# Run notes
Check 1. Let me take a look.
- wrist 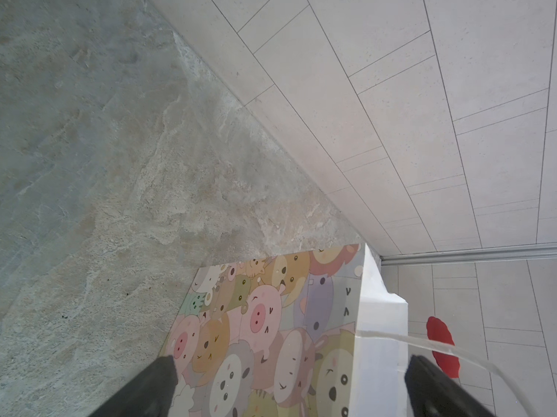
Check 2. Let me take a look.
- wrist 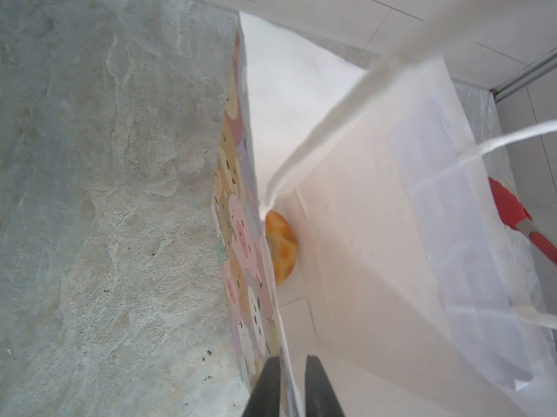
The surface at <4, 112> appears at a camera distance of 29.6cm.
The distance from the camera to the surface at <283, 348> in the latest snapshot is 8.3cm.
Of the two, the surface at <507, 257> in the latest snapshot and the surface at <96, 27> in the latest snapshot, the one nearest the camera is the surface at <507, 257> in the latest snapshot.
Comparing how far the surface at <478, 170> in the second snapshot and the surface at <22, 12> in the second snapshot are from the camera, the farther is the surface at <22, 12> in the second snapshot.
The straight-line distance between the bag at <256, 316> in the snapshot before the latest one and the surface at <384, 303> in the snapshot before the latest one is 12.1cm.
